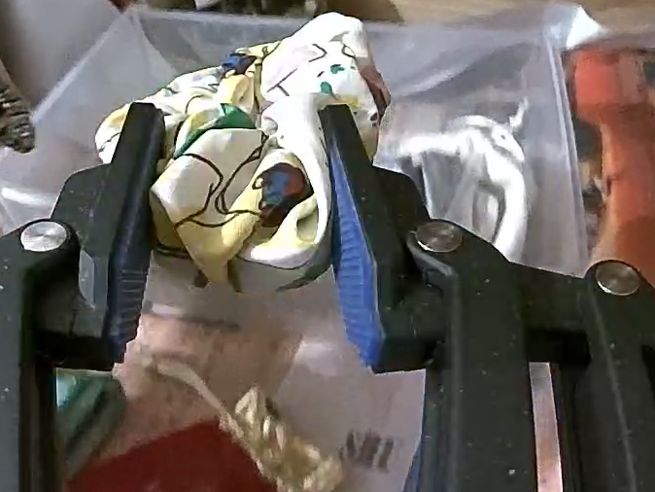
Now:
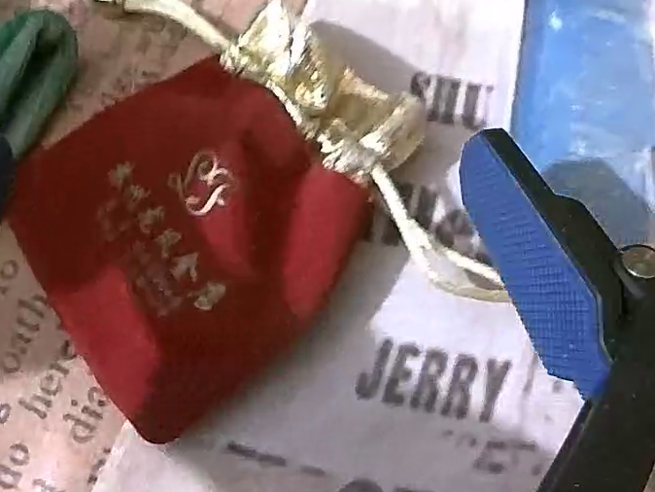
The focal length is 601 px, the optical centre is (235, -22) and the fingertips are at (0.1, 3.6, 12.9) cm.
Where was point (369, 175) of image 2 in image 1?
out of view
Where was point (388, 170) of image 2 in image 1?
out of view
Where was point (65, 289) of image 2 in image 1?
out of view
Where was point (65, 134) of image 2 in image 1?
[115, 454]
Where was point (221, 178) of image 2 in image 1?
out of view
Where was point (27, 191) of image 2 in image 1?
[90, 488]
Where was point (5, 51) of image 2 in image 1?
[79, 397]
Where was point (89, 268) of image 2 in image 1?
out of view
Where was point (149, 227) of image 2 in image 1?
out of view
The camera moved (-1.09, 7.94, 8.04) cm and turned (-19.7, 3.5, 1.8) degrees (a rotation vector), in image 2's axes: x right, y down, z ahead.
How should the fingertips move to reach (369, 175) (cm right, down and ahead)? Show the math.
Match in image 1: out of view, so can't triangulate
Estimated depth ≈ 12.3 cm
Right of the camera ≈ 2.9 cm
Down from the camera ≈ 4.3 cm
Offset = (right, down, depth) − fingertips = (2.9, 4.3, 12.3) − (0.1, 3.6, 12.9) = (2.8, 0.7, -0.6) cm
Between the fingers? maybe
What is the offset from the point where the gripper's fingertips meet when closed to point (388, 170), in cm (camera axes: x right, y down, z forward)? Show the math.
Match in image 1: out of view, so can't triangulate
Estimated depth ≈ 12.9 cm
Right of the camera ≈ 3.5 cm
Down from the camera ≈ 4.4 cm
Offset = (right, down, depth) − fingertips = (3.5, 4.4, 12.9) − (0.1, 3.6, 12.9) = (3.4, 0.8, 0.0) cm
Between the fingers? maybe
